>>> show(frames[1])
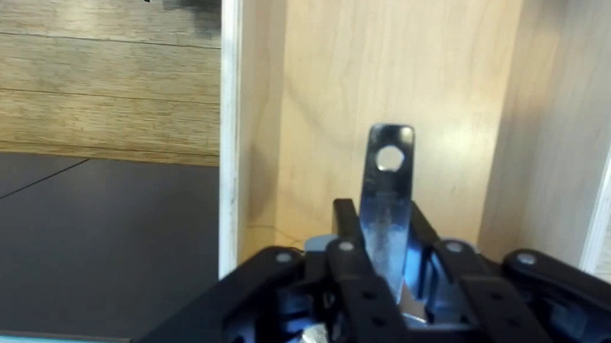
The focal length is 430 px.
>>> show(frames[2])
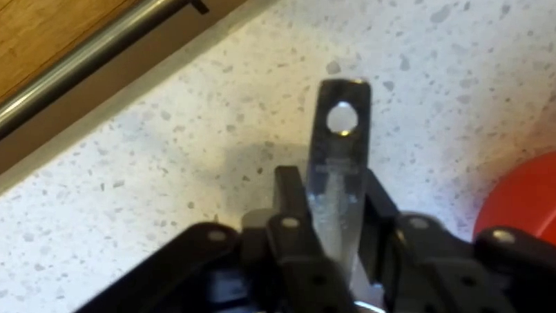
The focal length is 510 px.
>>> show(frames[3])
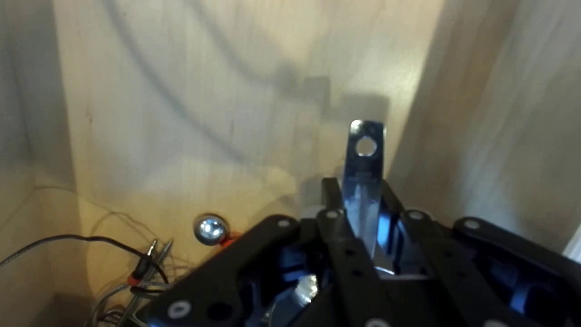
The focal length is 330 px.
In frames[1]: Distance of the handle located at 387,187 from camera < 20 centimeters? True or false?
true
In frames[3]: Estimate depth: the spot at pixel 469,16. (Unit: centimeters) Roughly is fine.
16 centimeters
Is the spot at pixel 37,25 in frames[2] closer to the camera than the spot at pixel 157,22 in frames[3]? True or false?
false
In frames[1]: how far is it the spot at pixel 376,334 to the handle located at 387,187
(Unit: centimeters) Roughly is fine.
7 centimeters
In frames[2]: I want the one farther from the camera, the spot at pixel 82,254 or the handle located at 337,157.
the spot at pixel 82,254
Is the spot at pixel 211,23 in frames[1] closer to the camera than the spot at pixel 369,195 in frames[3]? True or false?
false
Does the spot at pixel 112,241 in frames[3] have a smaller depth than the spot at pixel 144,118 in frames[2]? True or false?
false
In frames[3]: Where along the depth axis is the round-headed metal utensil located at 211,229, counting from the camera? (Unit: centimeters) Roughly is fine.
22 centimeters
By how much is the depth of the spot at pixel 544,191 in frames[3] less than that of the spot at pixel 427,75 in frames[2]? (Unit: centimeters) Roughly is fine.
6 centimeters
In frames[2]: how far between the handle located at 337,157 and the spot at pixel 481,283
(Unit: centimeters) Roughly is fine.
6 centimeters
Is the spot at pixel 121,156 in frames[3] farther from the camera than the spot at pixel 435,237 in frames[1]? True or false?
true
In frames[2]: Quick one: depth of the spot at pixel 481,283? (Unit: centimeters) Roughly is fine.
10 centimeters
